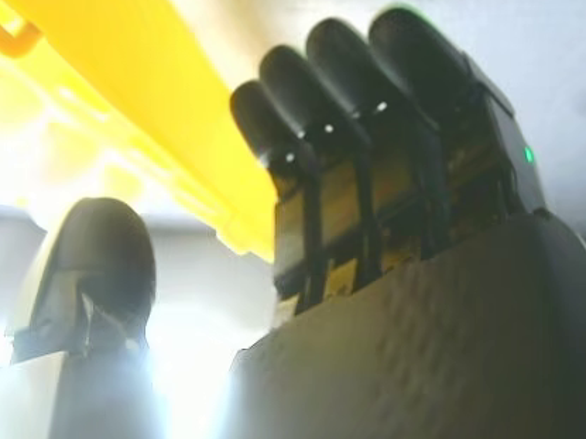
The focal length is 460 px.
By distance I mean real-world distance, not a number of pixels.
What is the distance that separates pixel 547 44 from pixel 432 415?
150mm

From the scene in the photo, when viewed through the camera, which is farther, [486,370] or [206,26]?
[206,26]

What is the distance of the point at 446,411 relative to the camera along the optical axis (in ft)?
0.199

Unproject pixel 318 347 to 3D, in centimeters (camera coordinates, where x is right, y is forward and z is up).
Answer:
(0.5, 8.2, -2.3)

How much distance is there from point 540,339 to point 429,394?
1.7 cm

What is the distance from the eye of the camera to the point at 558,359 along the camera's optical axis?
0.055m

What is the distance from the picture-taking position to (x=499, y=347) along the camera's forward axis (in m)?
0.060

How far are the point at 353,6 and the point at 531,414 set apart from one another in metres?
0.139

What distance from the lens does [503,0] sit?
0.144 m

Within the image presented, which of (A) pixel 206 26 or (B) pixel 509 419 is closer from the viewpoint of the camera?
(B) pixel 509 419

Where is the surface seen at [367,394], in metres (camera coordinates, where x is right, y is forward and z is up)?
(0.011, 0.070, -0.027)

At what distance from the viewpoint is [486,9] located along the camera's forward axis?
0.483ft

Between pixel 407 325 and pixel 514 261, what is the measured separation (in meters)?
0.019

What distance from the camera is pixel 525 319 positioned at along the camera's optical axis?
0.059 meters

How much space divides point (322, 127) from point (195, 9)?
8.7cm

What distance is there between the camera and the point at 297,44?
0.174 m

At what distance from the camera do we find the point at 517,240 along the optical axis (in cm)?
6.5

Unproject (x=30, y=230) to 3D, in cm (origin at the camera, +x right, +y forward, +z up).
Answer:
(-26.7, 47.8, -1.1)

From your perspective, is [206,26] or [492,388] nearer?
[492,388]

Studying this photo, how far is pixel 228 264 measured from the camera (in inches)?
16.63
